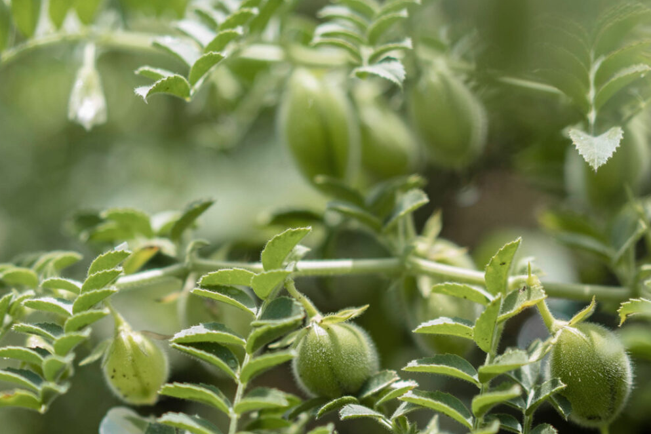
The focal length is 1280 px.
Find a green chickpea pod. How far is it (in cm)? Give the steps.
Location: (318, 126)
Endpoints: (299, 69), (335, 177)
Apparent span = √((335 − 299)² + (177 − 69)²) = 114 px
Actual span ≈ 2.6 cm
Distance = focal length × actual span / apparent span = 1280 × 2.6 / 114 = 29.2 cm
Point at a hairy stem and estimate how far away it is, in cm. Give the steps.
Location: (372, 269)
Endpoints: (122, 276), (628, 292)
Apparent span = √((628 − 122)² + (292 − 276)²) = 506 px
Actual span ≈ 10.1 cm
Distance = focal length × actual span / apparent span = 1280 × 10.1 / 506 = 25.5 cm
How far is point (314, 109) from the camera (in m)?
0.293
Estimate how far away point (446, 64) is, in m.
0.289
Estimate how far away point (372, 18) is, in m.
0.266
